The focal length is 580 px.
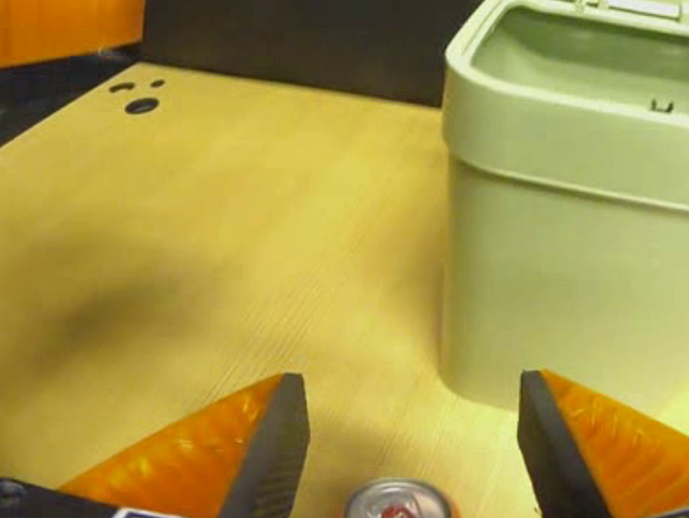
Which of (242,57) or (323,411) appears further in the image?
(242,57)

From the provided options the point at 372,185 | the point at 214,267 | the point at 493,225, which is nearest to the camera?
the point at 493,225

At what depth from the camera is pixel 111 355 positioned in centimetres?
43.7

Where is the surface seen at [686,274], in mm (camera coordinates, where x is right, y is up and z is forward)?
(153, -15, 221)

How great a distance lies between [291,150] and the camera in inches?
25.70

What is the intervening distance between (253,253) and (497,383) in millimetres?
268

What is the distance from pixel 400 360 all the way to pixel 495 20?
0.926 ft

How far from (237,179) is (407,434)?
0.372 m

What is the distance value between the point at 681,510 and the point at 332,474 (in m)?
0.310

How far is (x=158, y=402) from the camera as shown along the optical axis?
1.323ft

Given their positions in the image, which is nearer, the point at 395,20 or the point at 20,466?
the point at 20,466

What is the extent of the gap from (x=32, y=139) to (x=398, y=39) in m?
0.545

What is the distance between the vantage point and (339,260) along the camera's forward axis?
0.510 metres

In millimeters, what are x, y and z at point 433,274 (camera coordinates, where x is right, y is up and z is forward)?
(78, -17, 490)

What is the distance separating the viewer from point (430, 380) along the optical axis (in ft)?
1.338

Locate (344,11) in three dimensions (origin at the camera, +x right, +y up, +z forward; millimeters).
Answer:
(-5, 333, 614)

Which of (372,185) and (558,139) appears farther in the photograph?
(372,185)

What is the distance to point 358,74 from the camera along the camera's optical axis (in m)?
0.707

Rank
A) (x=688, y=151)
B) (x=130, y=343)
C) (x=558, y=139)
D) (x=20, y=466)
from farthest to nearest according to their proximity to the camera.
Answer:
(x=130, y=343)
(x=20, y=466)
(x=558, y=139)
(x=688, y=151)

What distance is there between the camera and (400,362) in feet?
1.384

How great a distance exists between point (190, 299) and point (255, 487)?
39.7cm

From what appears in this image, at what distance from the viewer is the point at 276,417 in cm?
13.6

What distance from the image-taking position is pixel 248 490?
104mm
